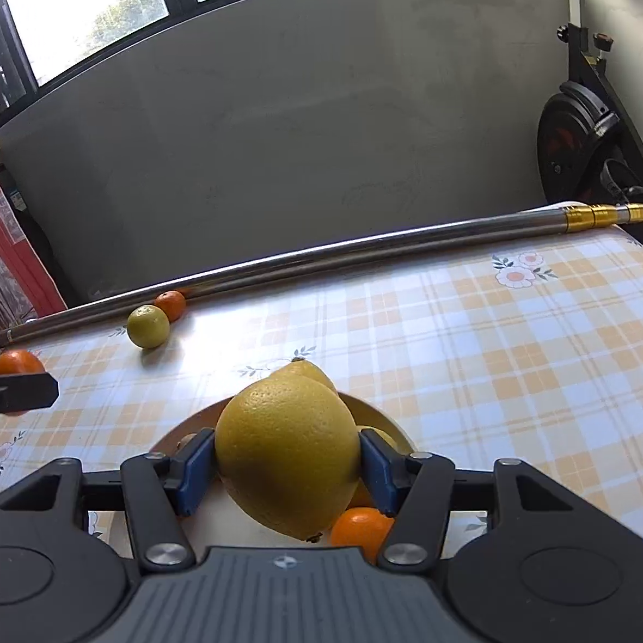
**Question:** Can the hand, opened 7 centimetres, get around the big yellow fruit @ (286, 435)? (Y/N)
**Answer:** Y.

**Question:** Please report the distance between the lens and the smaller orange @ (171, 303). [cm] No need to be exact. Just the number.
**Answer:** 45

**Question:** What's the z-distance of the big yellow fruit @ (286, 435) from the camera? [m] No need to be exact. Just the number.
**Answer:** 0.11

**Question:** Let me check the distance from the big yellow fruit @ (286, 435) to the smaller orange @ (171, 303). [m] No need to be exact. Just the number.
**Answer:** 0.37

